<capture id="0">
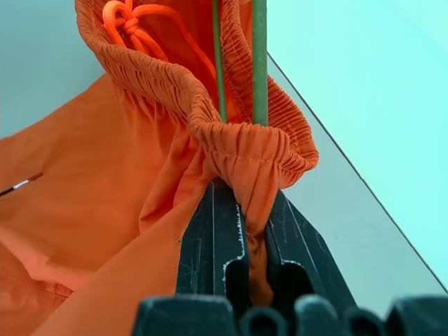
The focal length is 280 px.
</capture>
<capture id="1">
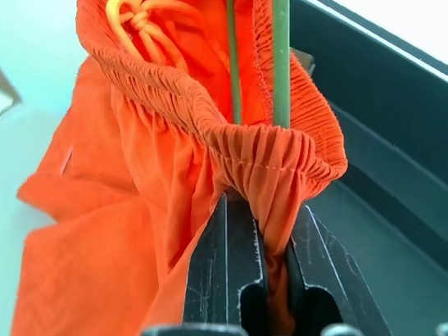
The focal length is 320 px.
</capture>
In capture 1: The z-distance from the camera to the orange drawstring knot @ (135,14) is 12.8 cm.
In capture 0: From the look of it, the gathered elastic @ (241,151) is 6.7 cm from the camera.
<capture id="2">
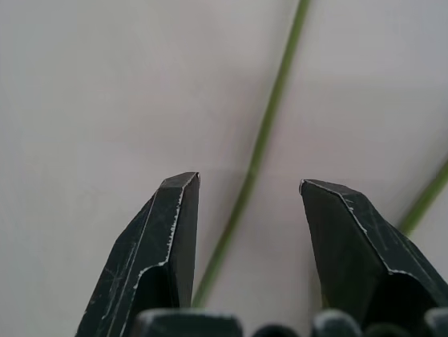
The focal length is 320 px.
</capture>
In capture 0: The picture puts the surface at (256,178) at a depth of 6.8 cm.
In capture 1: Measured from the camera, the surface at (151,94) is 10.0 cm away.
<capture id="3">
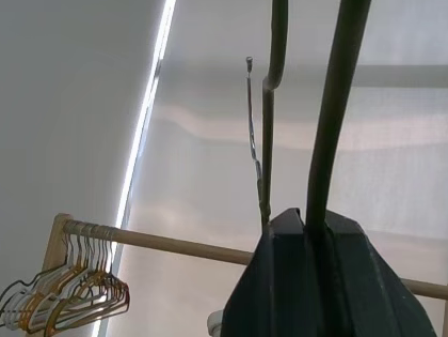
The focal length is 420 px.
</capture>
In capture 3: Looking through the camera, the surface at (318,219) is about 7.8 cm away.
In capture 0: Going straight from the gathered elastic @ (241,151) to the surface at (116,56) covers 7.8 cm.
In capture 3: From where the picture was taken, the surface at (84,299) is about 83.1 cm away.
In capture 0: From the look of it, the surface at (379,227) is 30.7 cm from the camera.
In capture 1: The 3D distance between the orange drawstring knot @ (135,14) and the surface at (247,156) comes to 9.4 cm.
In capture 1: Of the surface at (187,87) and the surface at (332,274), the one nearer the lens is the surface at (332,274).
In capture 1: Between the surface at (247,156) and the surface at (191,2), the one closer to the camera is the surface at (247,156).
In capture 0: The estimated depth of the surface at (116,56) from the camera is 11.2 cm.
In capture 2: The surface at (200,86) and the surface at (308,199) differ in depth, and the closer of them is the surface at (308,199).
